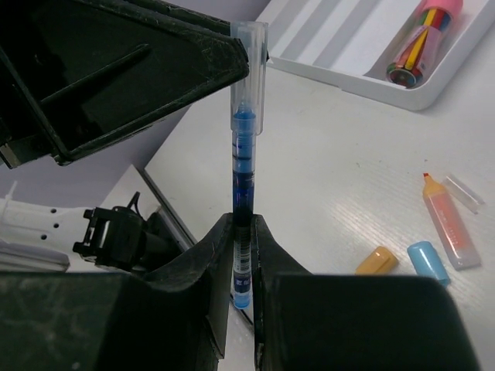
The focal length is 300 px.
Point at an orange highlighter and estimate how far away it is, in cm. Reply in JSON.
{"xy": [462, 255], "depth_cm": 28.1}
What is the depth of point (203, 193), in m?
0.54
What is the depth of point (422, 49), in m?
0.35
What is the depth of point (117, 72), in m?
0.11
